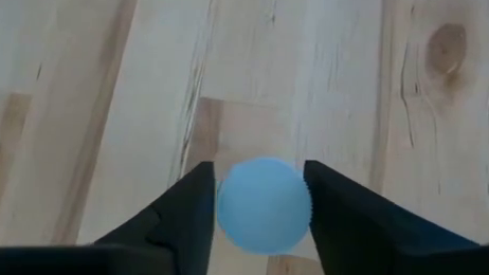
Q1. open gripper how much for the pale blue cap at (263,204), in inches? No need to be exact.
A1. about 1 in

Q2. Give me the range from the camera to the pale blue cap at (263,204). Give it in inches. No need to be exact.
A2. about 4 in

